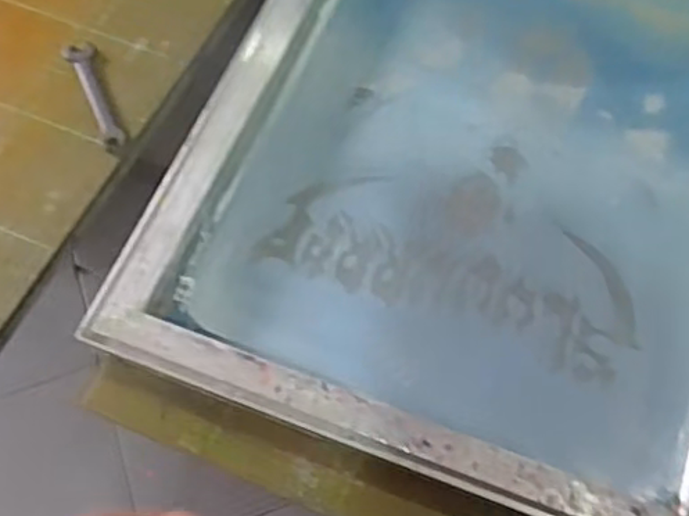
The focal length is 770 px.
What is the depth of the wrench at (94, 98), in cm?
67.5
